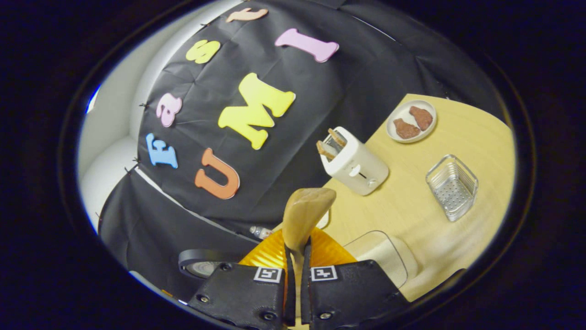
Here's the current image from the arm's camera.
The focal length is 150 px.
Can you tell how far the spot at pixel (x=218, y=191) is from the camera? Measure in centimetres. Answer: 82.6cm
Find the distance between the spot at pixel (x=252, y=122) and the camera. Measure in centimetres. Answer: 67.2cm
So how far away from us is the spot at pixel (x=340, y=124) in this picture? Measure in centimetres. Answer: 62.3cm
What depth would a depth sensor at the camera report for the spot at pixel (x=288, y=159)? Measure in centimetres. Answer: 72.5cm
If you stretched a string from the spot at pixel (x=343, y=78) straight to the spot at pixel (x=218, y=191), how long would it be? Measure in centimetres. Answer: 99.1cm
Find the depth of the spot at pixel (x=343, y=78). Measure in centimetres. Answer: 51.7cm
